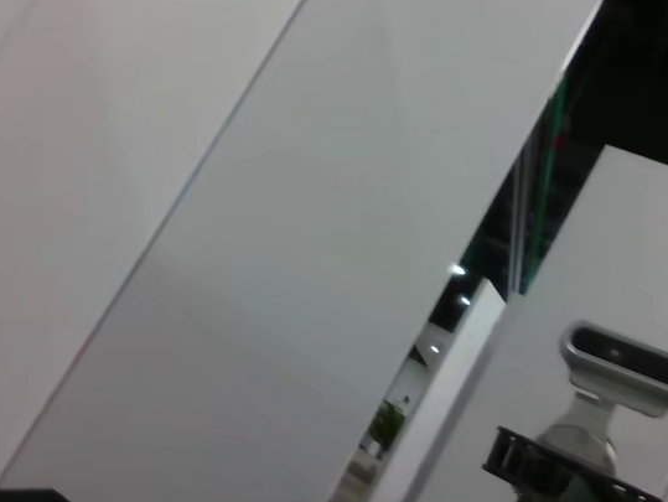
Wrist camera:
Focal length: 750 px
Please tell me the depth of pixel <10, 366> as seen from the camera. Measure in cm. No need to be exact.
88 centimetres
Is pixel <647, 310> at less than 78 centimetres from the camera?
no
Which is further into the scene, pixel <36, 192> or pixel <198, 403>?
pixel <198, 403>
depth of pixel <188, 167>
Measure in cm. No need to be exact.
103 centimetres
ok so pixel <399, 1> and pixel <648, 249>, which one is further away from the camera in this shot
pixel <648, 249>
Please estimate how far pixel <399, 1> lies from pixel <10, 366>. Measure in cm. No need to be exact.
73 centimetres
